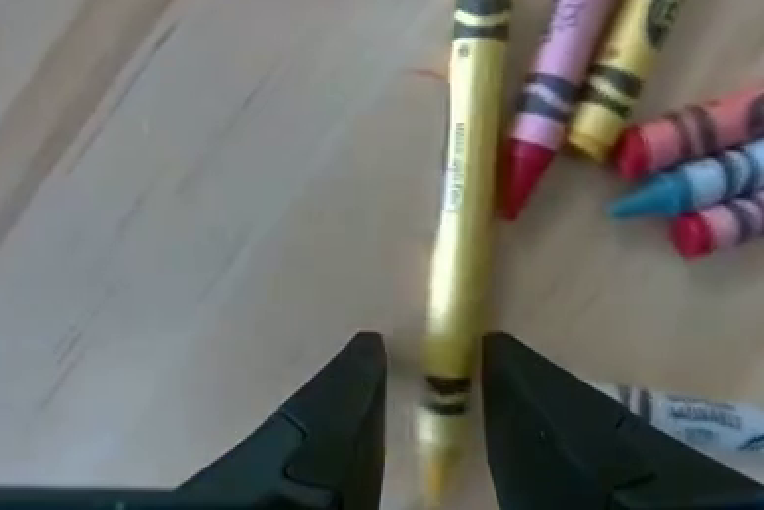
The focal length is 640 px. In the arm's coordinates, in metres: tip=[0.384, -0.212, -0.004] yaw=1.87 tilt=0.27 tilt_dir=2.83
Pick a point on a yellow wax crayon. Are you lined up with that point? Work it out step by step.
Yellow wax crayon: pixel (458, 208)
Where the gripper would land: (440, 365)
Error right in the picture ≈ 0.001 m
Error up in the picture ≈ 0.028 m
Picture right, in the arm's axes = (cos(yaw), sin(yaw)) = (cos(1.87), sin(1.87)) = (-0.295, 0.956)
Picture up, in the arm's axes = (-sin(yaw), cos(yaw)) = (-0.956, -0.295)
Move = error right · picture right + error up · picture up = 0.001 · (-0.295, 0.956) + 0.028 · (-0.956, -0.295) = (-0.027, -0.007) m
Target = tip + move = (0.384, -0.212) + (-0.027, -0.007) = (0.357, -0.219) m
Distance to move = √((-0.027)² + (-0.007)²) = 0.028 m
Lined up (within 0.02 m)? 0.028 ≥ 0.02, so no
